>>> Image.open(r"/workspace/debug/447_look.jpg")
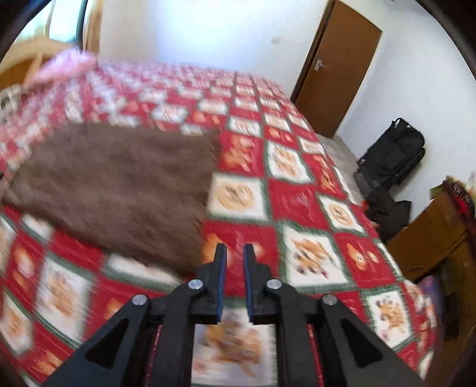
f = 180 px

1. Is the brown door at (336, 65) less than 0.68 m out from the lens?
no
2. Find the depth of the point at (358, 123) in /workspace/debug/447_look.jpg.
2.00 m
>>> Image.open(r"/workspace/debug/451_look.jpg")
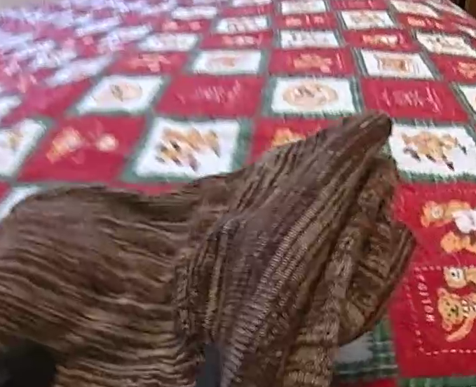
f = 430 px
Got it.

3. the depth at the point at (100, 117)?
0.40 m
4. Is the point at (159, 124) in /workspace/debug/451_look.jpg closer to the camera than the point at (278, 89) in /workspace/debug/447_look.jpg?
yes
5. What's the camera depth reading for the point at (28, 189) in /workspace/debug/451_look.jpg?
0.31 m
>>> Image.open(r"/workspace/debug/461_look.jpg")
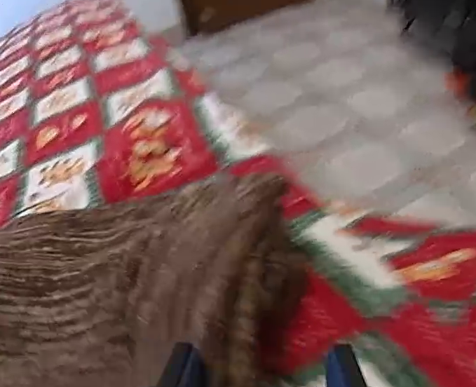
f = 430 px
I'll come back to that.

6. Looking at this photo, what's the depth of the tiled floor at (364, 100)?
1.48 m
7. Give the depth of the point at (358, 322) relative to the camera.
0.15 m
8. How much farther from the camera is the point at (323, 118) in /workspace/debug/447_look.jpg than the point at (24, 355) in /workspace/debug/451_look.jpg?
1.90 m
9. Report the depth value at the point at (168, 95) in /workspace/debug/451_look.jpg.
0.42 m
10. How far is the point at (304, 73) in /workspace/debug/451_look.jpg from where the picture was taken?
0.44 m
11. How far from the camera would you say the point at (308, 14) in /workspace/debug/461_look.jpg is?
2.31 m
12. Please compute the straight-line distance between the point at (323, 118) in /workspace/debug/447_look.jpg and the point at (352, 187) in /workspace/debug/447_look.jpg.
1.08 m
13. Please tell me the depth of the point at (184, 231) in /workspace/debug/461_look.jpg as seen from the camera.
0.18 m
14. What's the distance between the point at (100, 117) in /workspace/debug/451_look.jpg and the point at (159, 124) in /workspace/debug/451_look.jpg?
0.07 m
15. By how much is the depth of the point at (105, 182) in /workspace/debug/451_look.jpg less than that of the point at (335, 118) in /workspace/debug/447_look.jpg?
1.68 m
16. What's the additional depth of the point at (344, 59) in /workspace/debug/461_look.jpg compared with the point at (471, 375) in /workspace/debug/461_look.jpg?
1.64 m
